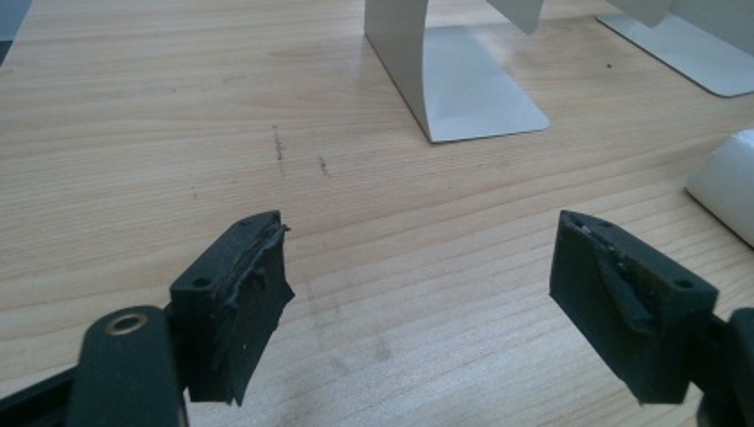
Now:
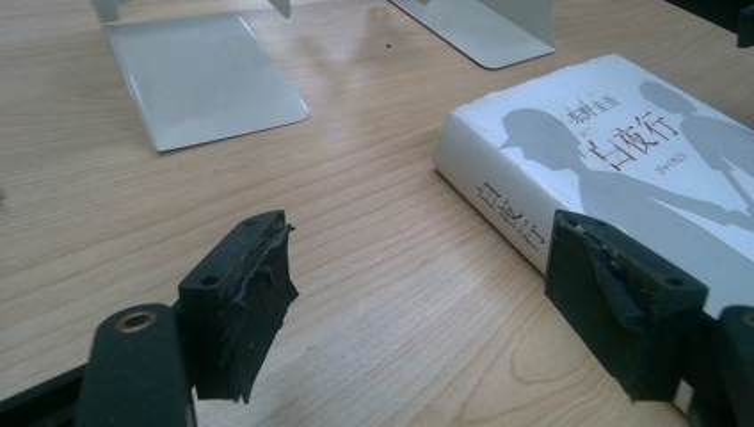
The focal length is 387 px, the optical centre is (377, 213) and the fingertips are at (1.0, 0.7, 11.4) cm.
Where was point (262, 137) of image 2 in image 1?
[511, 140]
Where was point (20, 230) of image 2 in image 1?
[343, 192]
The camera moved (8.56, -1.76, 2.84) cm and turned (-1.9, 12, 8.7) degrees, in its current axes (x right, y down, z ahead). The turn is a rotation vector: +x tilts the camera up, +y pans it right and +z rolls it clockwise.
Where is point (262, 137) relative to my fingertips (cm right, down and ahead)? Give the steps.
In image 1: (511, 140)
Lens distortion: small
Corrected for the turn = (511, 140) rotated by (1.9, -12, -8.7) degrees = (413, 117)
Disparity in x = 413 - 262 = 151 px
Pixels from centre = 413 - 377 = 36 px
Depth = (focal length * move right - pixels from centre * move ahead) / disparity = (387 * 8.56 - 36 * 2.84) / 151 = (3312.72 - 102.24) / 151 = 3210.48 / 151 = 21.3 cm
Right of the camera = (x - centre x) * depth / focal length = (262 - 377) * 21.3 / 387 = -6.3 cm
Down from the camera = (y - centre y) * depth / focal length = (137 - 213) * 21.3 / 387 = -4.2 cm
From the fingertips = (right, down, depth) - fingertips = (-6.3, -4.2, 21.3) - (1.0, 0.7, 11.4) = (-7.3, -4.9, 9.9) cm
Between the fingers? no
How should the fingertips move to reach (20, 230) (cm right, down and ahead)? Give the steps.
In image 1: (343, 192)
Lens distortion: small
Corrected for the turn = (343, 192) rotated by (1.9, -12, -8.7) degrees = (255, 190)
Disparity in x = 255 - 20 = 235 px
Pixels from centre = 255 - 377 = -122 px
Depth = (focal length * move right - pixels from centre * move ahead) / disparity = (387 * 8.56 - (-122) * 2.84) / 235 = (3312.72 - (-346.48)) / 235 = 3659.2 / 235 = 15.6 cm
Right of the camera = (x - centre x) * depth / focal length = (20 - 377) * 15.6 / 387 = -14.4 cm
Down from the camera = (y - centre y) * depth / focal length = (230 - 213) * 15.6 / 387 = 0.7 cm
From the fingertips = (right, down, depth) - fingertips = (-14.4, 0.7, 15.6) - (1.0, 0.7, 11.4) = (-15.4, 0.0, 4.2) cm
Between the fingers? no
